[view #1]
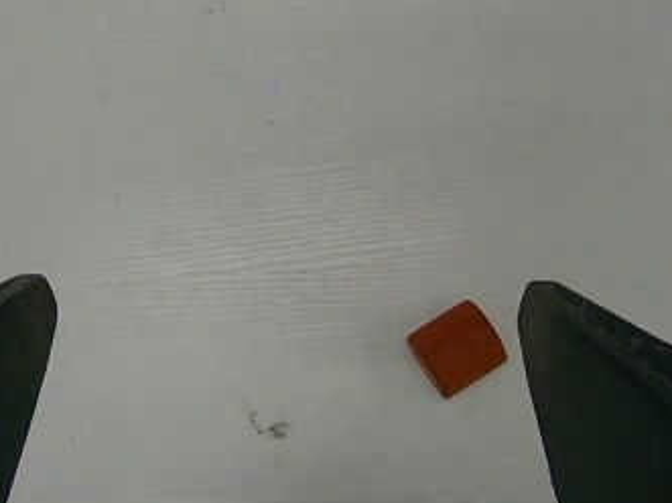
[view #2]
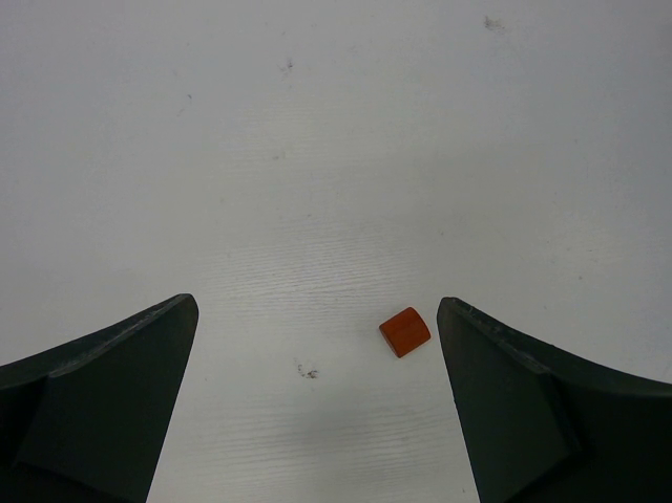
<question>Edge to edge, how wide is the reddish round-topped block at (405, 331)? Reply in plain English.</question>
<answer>Side to side, the width of the reddish round-topped block at (405, 331) is about 3.3cm.</answer>
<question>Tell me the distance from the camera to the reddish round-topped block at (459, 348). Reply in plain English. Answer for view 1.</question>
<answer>Seen from the camera, the reddish round-topped block at (459, 348) lies at a depth of 30.8cm.</answer>
